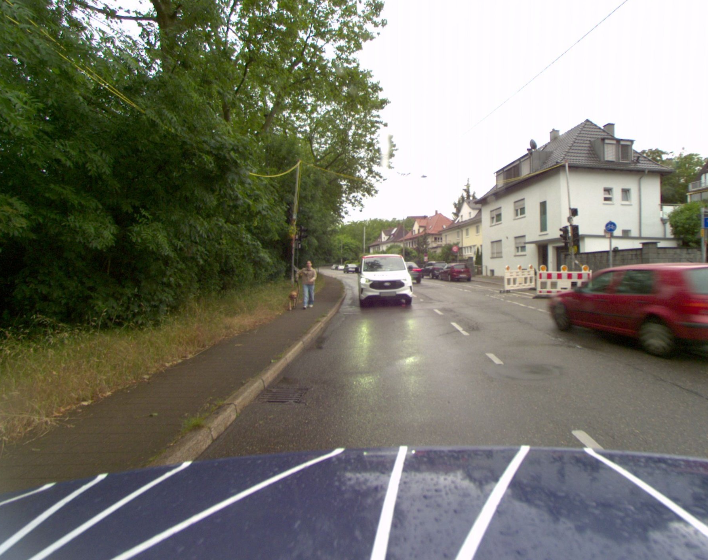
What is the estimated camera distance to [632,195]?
73.0 ft

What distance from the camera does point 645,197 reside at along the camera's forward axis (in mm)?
22174

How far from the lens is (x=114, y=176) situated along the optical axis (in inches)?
239

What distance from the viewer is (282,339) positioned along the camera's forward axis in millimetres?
7914

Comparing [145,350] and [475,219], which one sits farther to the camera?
[475,219]

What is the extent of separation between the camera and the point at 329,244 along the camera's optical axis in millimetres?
27131

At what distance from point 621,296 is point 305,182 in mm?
14497

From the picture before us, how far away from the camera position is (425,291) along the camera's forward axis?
19665 mm

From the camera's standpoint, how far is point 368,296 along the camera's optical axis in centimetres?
1285

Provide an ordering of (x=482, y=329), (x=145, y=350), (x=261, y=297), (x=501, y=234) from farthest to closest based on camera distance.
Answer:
(x=501, y=234) → (x=261, y=297) → (x=482, y=329) → (x=145, y=350)

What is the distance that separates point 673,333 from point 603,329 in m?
1.45

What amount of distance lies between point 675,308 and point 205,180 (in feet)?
25.0

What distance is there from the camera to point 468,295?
1671cm

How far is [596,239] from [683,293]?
16.7m

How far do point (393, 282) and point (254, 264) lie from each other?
4.84 metres

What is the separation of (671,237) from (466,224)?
3087 centimetres

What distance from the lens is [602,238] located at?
18641mm

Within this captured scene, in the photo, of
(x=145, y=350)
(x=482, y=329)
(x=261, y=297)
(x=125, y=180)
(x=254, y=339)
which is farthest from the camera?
(x=261, y=297)

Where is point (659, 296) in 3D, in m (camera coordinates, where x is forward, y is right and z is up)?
(4.84, 4.61, -0.25)

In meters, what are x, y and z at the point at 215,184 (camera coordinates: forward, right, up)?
(6.30, -2.24, 1.59)

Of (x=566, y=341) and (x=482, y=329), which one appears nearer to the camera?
(x=566, y=341)

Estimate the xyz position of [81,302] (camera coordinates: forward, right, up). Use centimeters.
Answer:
(654, -432, -35)

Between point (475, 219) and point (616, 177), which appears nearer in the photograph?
point (616, 177)
